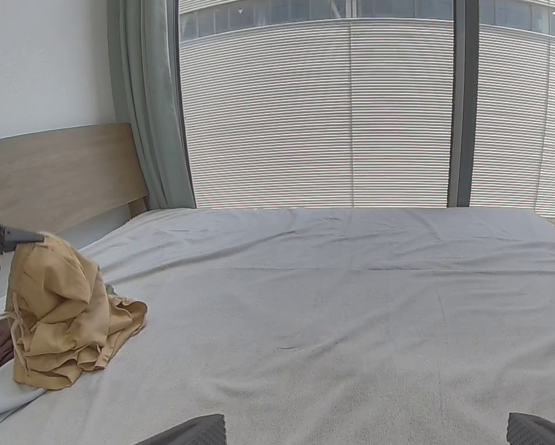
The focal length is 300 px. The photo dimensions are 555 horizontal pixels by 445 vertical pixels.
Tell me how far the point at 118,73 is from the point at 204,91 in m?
0.467

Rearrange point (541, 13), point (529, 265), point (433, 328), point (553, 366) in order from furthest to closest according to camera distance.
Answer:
point (541, 13) > point (529, 265) > point (433, 328) > point (553, 366)

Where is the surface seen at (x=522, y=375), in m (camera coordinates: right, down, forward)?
(0.343, 0.219, 0.306)

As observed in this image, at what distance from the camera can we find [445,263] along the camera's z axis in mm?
711

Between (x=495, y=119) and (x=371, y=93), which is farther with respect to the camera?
(x=371, y=93)

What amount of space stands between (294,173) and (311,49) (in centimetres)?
61.7

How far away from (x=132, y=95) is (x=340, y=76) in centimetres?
103.2

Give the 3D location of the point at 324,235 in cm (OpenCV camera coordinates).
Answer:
(15.8, 4.1, 102.7)

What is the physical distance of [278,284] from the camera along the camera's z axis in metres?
0.724

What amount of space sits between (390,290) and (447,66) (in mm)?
1218

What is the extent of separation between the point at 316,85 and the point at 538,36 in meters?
1.090

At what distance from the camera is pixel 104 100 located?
4.925 feet

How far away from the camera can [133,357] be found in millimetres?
536

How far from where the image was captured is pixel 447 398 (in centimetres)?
31.6

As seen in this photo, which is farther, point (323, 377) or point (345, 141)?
point (345, 141)

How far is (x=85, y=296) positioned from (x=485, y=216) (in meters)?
1.341

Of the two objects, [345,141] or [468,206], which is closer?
[468,206]

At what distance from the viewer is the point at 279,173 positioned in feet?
5.208

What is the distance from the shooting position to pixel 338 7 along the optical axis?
51.58 inches

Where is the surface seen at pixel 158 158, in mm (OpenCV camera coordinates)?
(-613, -329, 1576)

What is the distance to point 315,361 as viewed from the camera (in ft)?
1.480

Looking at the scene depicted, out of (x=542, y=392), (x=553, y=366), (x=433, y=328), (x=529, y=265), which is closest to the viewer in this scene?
(x=542, y=392)

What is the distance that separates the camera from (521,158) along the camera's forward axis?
112.5cm
